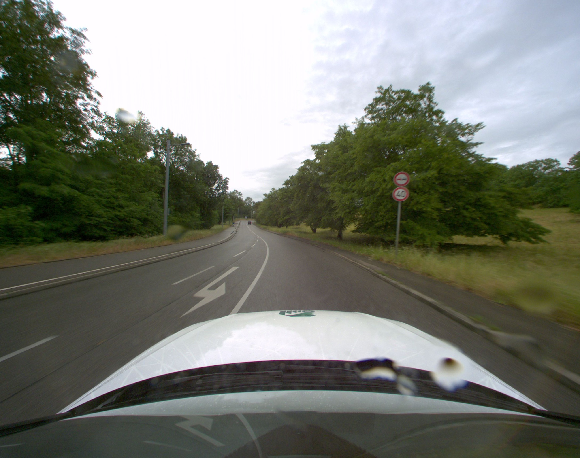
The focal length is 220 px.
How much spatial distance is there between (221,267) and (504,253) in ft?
48.7

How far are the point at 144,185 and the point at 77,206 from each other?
1052 cm

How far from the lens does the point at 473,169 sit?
39.6 ft

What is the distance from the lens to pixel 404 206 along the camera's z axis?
12037mm

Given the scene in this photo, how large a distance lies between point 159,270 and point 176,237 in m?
12.7

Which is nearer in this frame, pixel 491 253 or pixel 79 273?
pixel 79 273

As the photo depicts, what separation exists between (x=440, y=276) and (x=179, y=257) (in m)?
12.1

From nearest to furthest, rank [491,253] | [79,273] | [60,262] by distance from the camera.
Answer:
[79,273], [60,262], [491,253]

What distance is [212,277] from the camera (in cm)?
693

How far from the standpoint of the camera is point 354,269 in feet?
26.1

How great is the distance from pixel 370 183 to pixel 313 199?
12.5m

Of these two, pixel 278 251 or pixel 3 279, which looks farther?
pixel 278 251

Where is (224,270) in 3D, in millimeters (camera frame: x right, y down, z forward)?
(-2563, 1557, 7975)

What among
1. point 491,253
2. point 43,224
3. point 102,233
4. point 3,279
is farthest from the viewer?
point 102,233

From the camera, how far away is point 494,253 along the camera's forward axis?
39.7ft

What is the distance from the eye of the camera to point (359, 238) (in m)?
28.9

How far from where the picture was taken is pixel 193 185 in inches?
1368

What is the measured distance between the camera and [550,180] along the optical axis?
5712cm

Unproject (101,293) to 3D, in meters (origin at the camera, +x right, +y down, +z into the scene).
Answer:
(-4.80, 1.63, 5.42)

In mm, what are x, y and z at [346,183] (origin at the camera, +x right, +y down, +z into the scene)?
(3880, -3232, 16092)

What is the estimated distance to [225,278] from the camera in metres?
6.74

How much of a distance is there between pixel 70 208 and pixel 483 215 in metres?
22.6

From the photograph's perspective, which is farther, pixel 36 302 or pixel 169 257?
pixel 169 257
